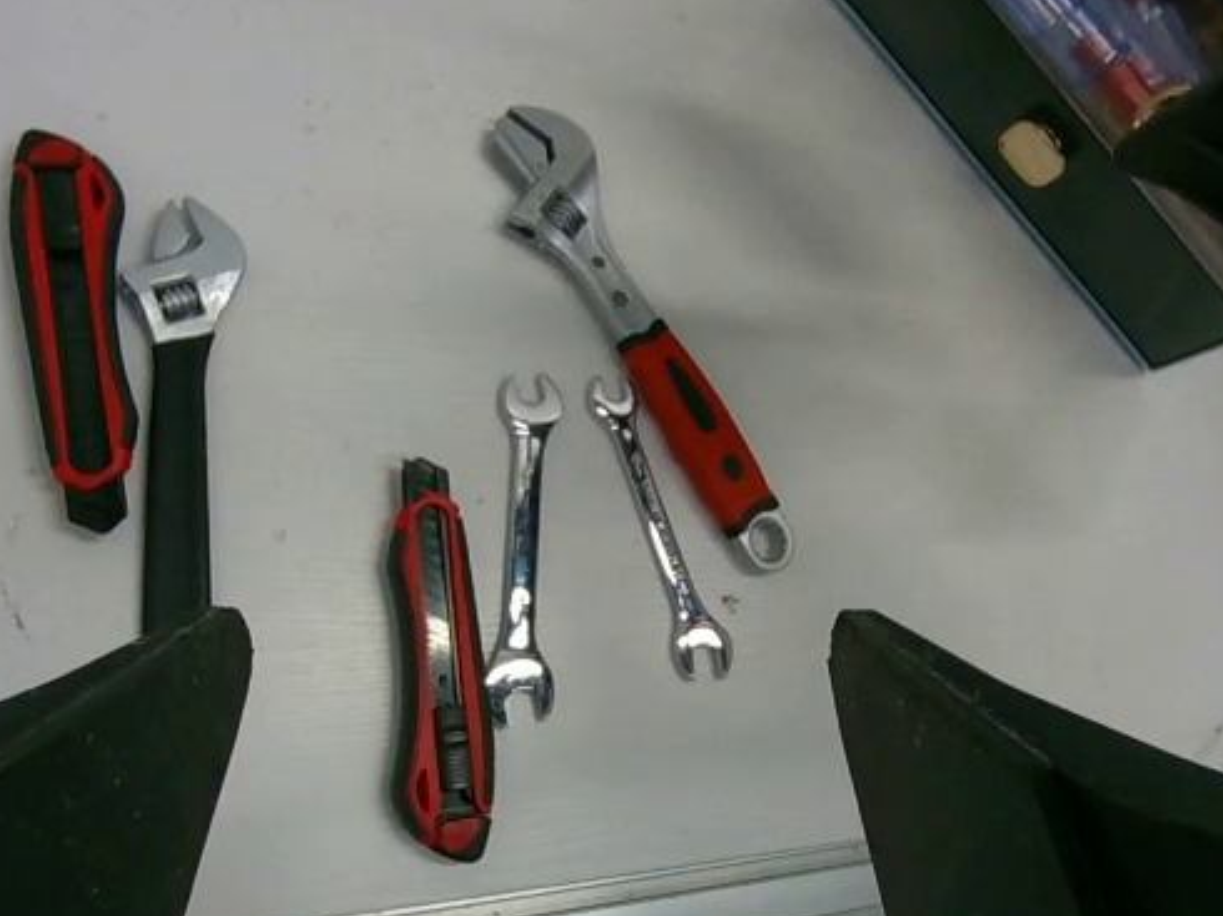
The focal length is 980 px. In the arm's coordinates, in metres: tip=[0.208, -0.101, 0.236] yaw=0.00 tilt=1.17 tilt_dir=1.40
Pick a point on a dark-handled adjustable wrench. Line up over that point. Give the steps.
Dark-handled adjustable wrench: at (173, 448)
Spot straight below the gripper: (321, 716)
Offset right in the picture ≈ -0.062 m
Offset up in the picture ≈ 0.098 m
Picture right, in the arm's axes = (cos(yaw), sin(yaw)) = (cos(0.00), sin(0.00)) = (1.000, 0.000)
Picture up, in the arm's axes = (-sin(yaw), cos(yaw)) = (0.000, 1.000)
Move = offset right · picture right + offset up · picture up = -0.062 · (1.000, 0.000) + 0.098 · (0.000, 1.000) = (-0.062, 0.098) m
Target = tip + move = (0.208, -0.101) + (-0.062, 0.098) = (0.146, -0.003) m
Distance to move = √((-0.062)² + 0.098²) = 0.116 m
Lined up to begin with (within 0.02 m)? 0.116 ≥ 0.02, so no
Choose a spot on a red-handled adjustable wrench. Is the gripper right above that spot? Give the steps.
Red-handled adjustable wrench: at (632, 333)
Spot straight below the gripper: (321, 716)
Offset right in the picture ≈ 0.131 m
Offset up in the picture ≈ 0.178 m
Picture right, in the arm's axes = (cos(yaw), sin(yaw)) = (cos(0.00), sin(0.00)) = (1.000, 0.000)
Picture up, in the arm's axes = (-sin(yaw), cos(yaw)) = (0.000, 1.000)
Move = offset right · picture right + offset up · picture up = 0.131 · (1.000, 0.000) + 0.178 · (0.000, 1.000) = (0.131, 0.178) m
Target = tip + move = (0.208, -0.101) + (0.131, 0.178) = (0.339, 0.077) m
Distance to move = √(0.131² + 0.178²) = 0.221 m
Lined up (within 0.02 m)? 0.221 ≥ 0.02, so no
